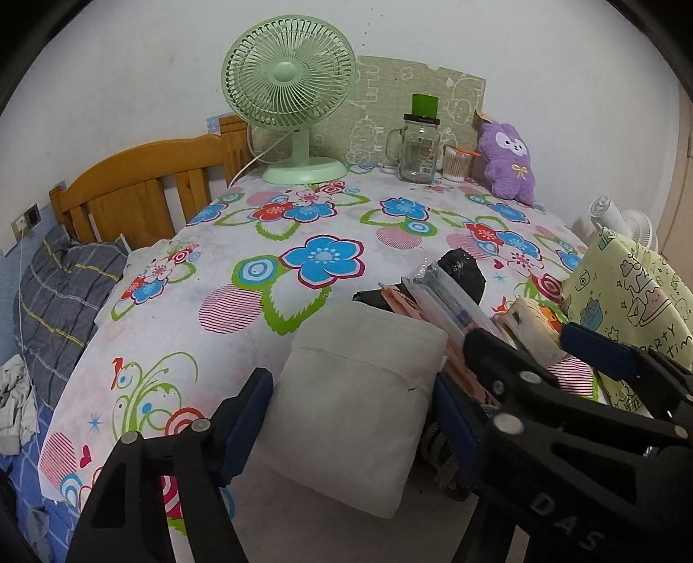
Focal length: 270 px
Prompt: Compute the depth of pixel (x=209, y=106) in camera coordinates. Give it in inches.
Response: About 18 in

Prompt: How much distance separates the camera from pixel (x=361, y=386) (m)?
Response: About 0.10 m

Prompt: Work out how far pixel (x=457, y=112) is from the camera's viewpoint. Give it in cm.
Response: About 49 cm

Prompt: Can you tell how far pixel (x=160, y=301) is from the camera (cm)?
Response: About 21 cm

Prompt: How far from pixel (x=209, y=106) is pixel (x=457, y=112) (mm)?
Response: About 613 mm

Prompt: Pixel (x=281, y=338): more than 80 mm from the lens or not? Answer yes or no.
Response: Yes

